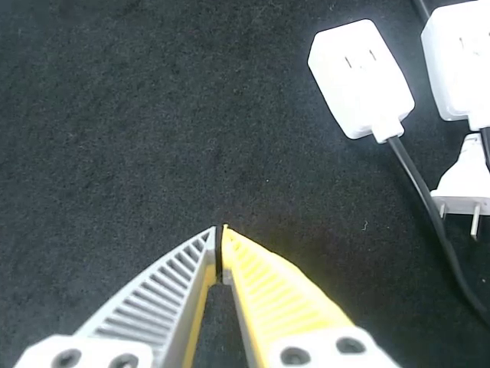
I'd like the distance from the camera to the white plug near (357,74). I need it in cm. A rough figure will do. around 15cm
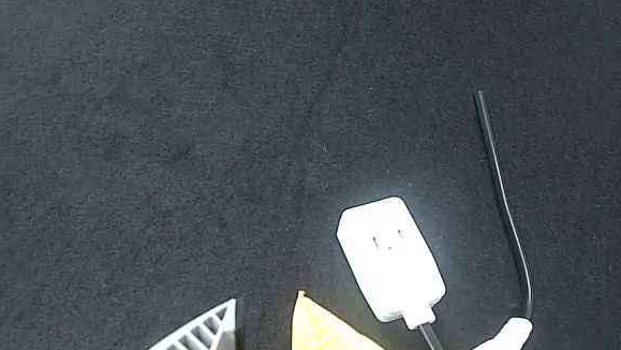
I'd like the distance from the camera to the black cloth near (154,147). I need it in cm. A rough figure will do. around 25cm
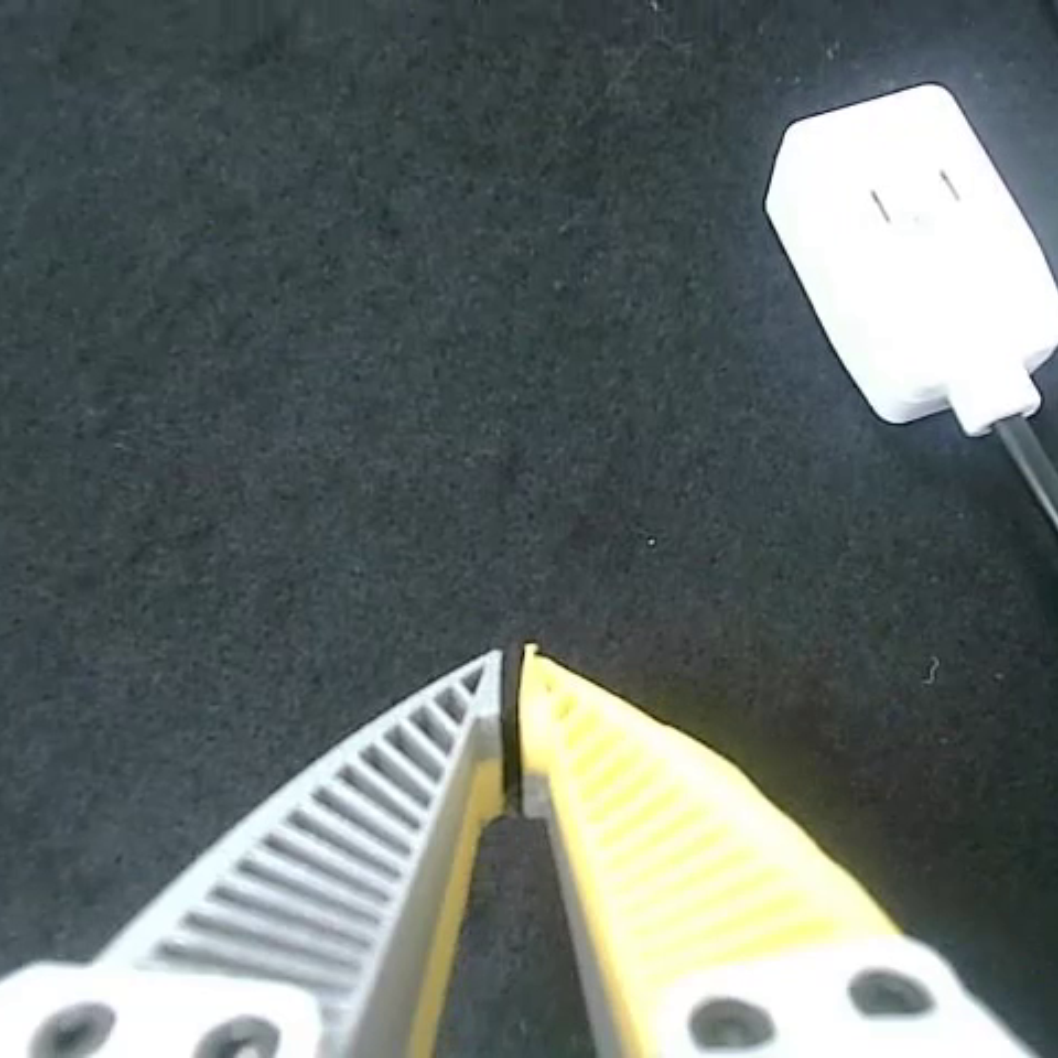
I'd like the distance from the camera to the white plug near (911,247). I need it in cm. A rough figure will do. around 15cm
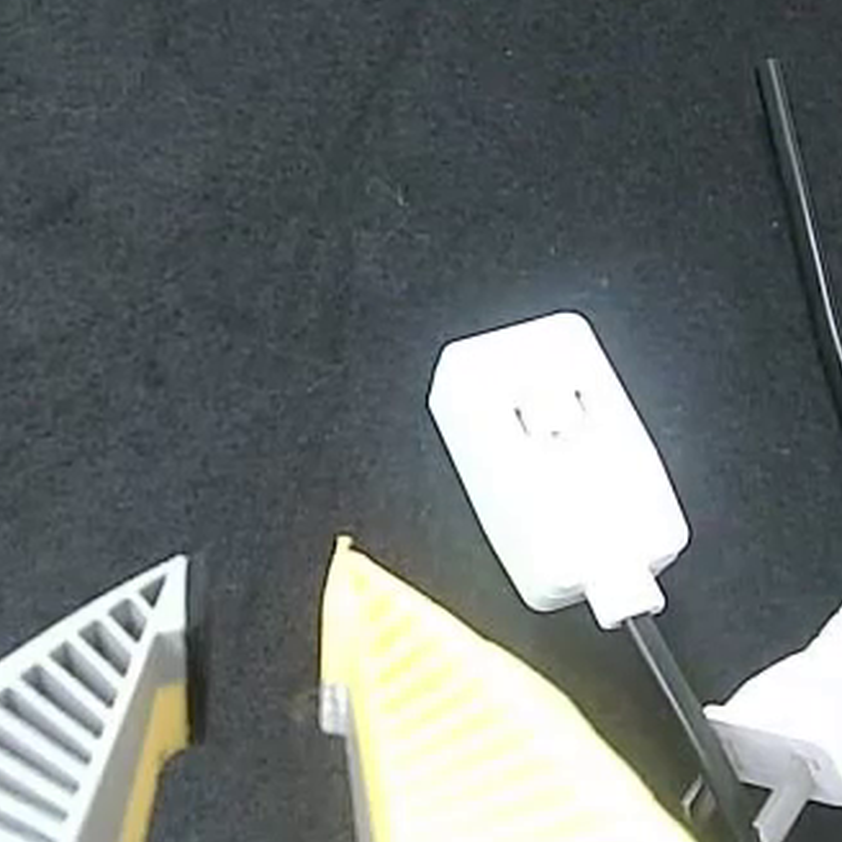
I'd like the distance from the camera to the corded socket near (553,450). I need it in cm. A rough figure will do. around 20cm
